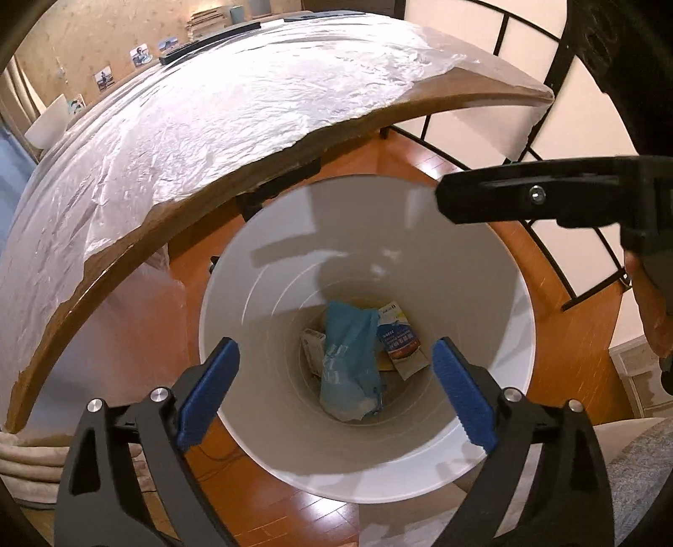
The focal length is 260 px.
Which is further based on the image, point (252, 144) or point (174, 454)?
point (252, 144)

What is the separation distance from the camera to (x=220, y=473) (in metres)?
0.672

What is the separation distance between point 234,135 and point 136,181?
0.191ft

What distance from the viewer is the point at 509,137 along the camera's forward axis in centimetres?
29.8

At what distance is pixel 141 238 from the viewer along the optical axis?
0.083 m

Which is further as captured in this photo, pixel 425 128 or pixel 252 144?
pixel 425 128

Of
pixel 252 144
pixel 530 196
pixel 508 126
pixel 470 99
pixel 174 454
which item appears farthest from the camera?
pixel 508 126

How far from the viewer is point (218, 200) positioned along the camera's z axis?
0.094 meters

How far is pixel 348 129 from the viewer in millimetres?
108

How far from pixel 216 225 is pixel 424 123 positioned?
114.3 cm

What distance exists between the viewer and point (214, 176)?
3.76 inches

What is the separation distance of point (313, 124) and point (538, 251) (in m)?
1.369

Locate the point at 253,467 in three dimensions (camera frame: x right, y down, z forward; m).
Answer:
(-0.284, 0.680, 0.695)

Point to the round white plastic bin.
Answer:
[435, 449]

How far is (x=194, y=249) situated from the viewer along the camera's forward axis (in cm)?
104.3

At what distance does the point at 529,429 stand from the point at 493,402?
0.67 inches

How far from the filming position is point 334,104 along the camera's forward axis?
0.117 m

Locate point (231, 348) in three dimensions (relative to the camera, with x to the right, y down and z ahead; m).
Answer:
(-0.043, 0.031, 0.099)
